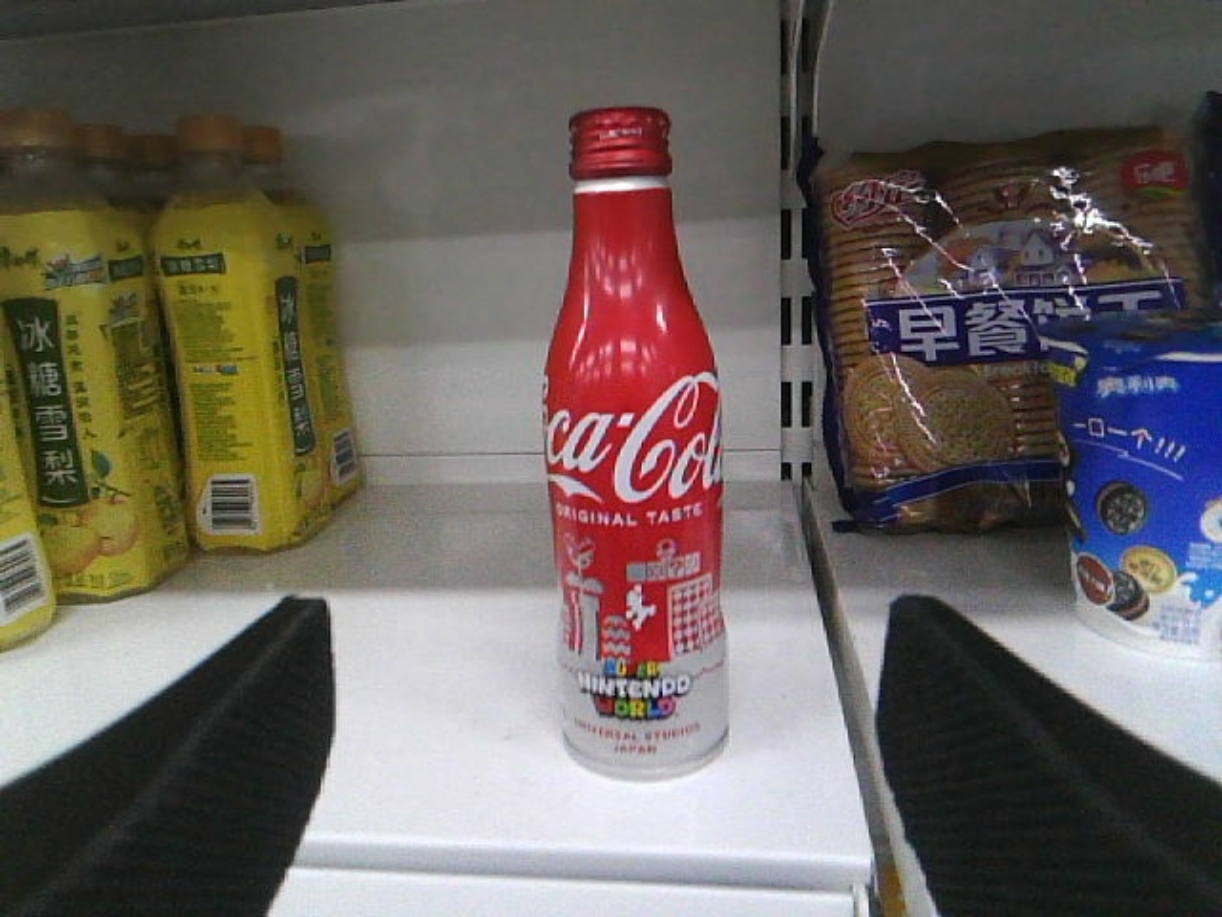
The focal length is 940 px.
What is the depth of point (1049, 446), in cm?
43.5
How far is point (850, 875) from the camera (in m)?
0.23
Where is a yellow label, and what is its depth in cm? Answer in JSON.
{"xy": [100, 449], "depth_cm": 41.7}
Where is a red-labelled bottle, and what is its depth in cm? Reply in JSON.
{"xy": [631, 386], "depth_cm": 25.1}
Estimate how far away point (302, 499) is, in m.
0.49
